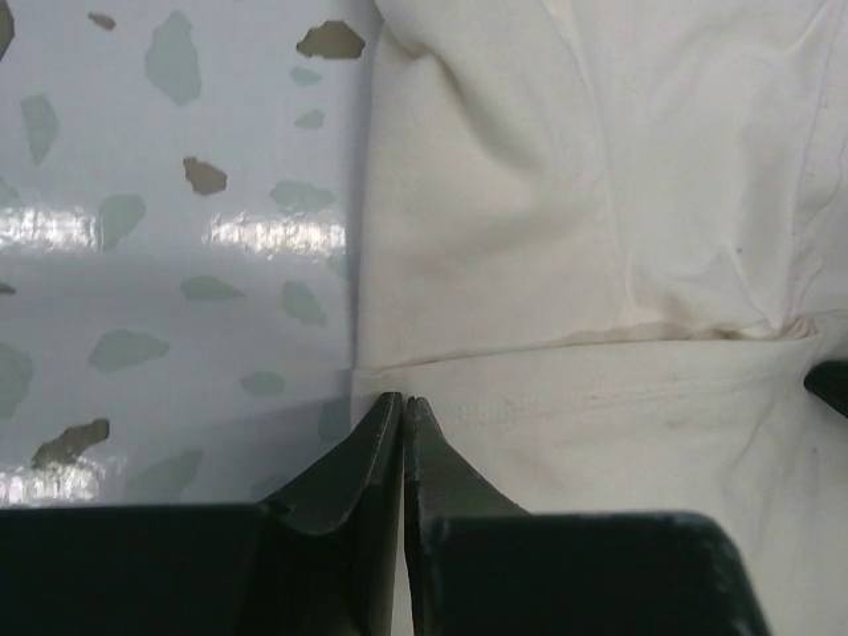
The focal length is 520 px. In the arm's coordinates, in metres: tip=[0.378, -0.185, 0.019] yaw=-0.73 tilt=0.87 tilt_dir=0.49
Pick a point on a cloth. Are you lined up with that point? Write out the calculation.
Cloth: pixel (604, 281)
Spot straight below the gripper: (395, 402)
Error right in the image ≈ 0.075 m
Error up in the image ≈ 0.038 m
Image right, in the arm's axes = (cos(yaw), sin(yaw)) = (cos(-0.73), sin(-0.73)) = (0.745, -0.667)
Image up, in the arm's axes = (-sin(yaw), cos(yaw)) = (0.667, 0.745)
Move = error right × image right + error up × image up = 0.075 × (0.745, -0.667) + 0.038 × (0.667, 0.745) = (0.081, -0.022) m
Goal = tip + move = (0.378, -0.185) + (0.081, -0.022) = (0.459, -0.207) m
Distance to move = √(0.081² + (-0.022)²) = 0.084 m
Lined up (within 0.02 m)? 0.084 ≥ 0.02, so no
